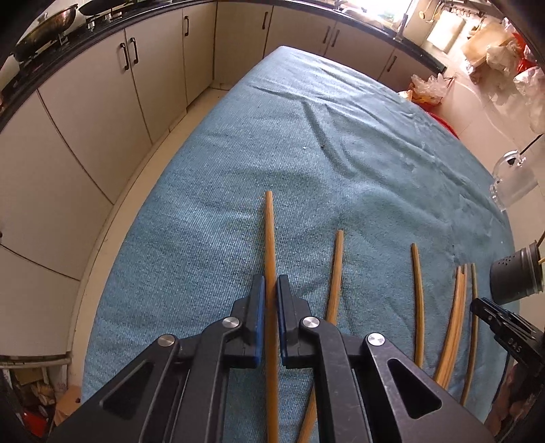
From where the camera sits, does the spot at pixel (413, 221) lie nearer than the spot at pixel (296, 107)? Yes
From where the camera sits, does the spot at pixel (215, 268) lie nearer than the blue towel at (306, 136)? Yes
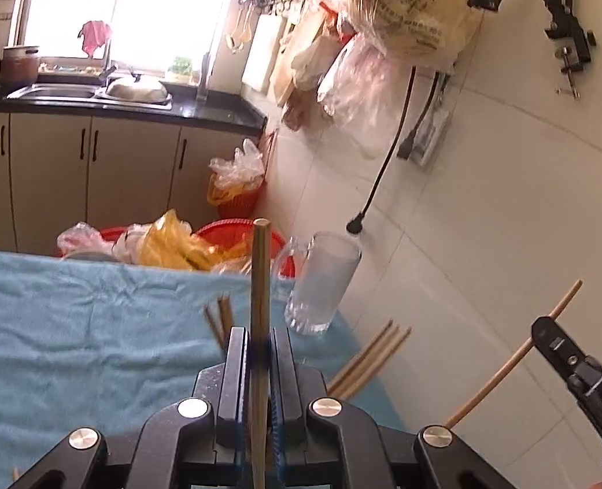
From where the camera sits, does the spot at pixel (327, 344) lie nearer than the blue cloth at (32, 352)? No
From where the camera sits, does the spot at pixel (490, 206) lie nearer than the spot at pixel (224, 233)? Yes
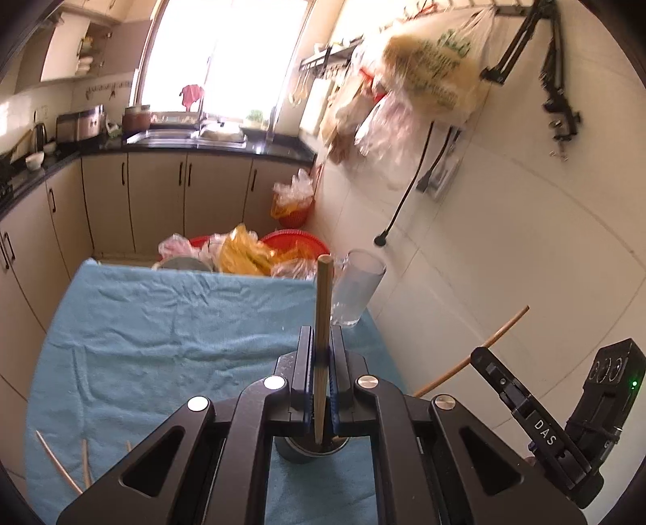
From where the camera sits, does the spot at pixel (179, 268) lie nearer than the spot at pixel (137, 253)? Yes
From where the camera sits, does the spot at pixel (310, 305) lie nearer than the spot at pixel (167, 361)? No
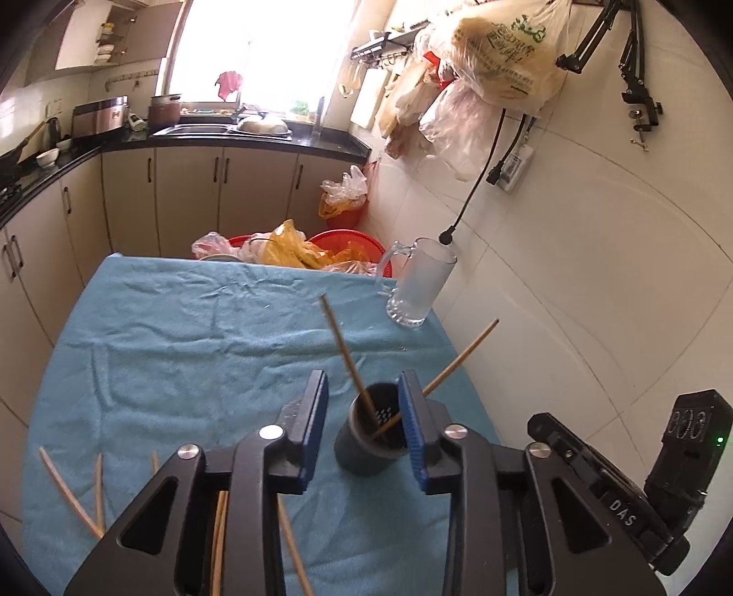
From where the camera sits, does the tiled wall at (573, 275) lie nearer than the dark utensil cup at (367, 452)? No
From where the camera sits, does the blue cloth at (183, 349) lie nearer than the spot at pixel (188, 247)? Yes
